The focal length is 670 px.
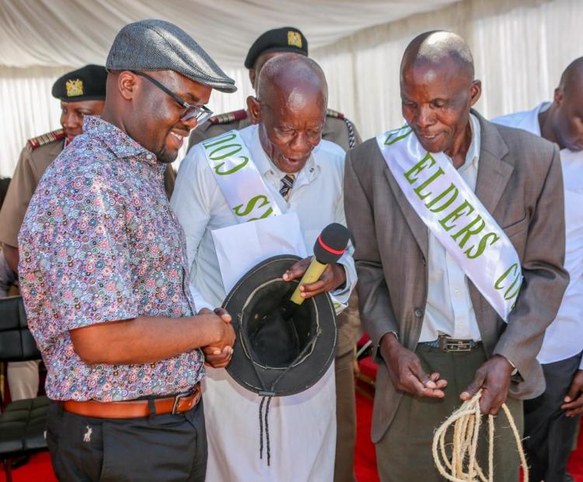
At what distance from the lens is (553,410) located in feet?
8.92

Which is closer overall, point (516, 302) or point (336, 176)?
point (516, 302)

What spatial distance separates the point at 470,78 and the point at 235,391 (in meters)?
1.35

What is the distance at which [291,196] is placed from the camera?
2.49 metres

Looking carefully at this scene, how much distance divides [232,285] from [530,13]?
4273mm

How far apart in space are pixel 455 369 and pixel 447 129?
0.76 meters

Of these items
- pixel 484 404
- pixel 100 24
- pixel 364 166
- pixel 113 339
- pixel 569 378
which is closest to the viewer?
pixel 113 339

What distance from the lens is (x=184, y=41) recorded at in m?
1.69

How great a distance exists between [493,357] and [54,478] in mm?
2961

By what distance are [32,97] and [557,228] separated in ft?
28.8

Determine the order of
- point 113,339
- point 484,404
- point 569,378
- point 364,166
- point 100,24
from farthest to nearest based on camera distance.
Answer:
point 100,24
point 569,378
point 364,166
point 484,404
point 113,339

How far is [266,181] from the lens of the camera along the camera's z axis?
2.47 meters

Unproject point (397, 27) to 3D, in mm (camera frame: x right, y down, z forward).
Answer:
(1072, -2157, 6746)

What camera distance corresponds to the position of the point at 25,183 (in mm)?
3385

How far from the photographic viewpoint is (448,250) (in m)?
2.14

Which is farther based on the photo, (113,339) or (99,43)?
(99,43)

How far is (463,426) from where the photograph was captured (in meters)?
1.86

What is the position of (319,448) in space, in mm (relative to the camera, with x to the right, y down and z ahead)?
(104, 781, 2518)

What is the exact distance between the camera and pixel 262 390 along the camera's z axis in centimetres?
187

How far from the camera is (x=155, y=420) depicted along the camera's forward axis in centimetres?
170

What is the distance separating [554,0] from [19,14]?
458 centimetres

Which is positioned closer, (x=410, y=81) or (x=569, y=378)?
(x=410, y=81)

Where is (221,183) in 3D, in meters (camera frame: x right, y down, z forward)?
(-0.25, -0.21, 2.40)
